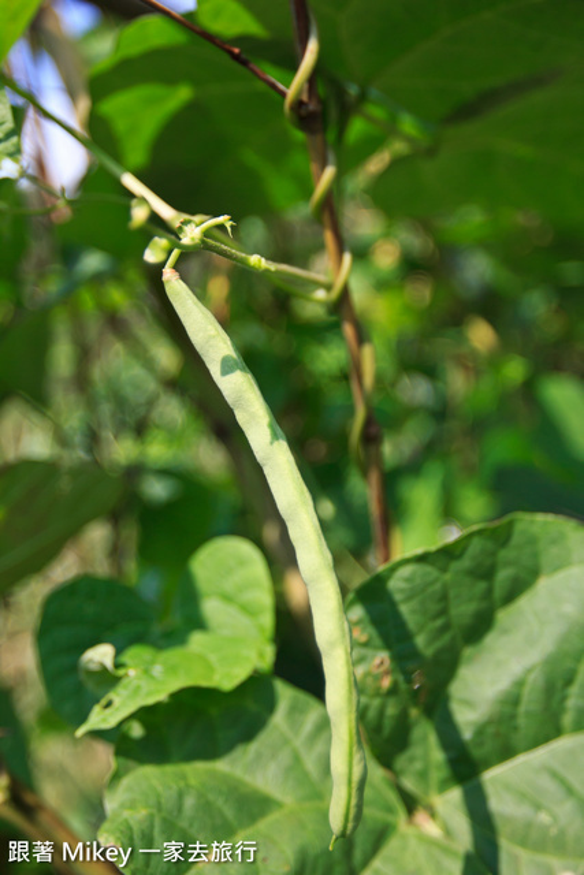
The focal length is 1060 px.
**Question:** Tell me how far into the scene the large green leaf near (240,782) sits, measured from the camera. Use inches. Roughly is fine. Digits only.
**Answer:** 10

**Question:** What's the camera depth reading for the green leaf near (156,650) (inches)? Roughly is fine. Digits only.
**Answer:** 11

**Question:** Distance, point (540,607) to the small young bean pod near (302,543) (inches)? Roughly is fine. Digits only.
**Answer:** 3

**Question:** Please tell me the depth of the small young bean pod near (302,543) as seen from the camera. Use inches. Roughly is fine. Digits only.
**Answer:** 8

